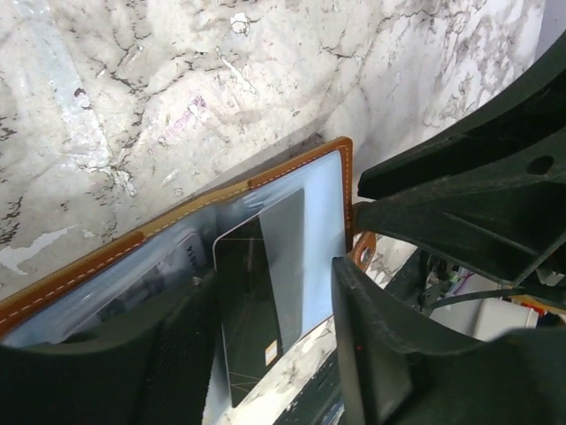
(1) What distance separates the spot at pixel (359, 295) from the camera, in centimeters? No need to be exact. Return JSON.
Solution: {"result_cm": 10}
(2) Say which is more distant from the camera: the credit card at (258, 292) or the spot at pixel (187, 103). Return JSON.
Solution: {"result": "credit card at (258, 292)"}
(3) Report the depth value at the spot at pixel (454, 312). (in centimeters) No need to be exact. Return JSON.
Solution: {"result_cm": 54}
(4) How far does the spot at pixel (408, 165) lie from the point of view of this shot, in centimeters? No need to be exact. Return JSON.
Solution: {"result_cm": 19}
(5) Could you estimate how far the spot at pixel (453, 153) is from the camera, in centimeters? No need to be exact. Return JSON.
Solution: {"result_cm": 18}
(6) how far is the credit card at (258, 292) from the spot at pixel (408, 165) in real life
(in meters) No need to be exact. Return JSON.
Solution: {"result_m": 0.10}
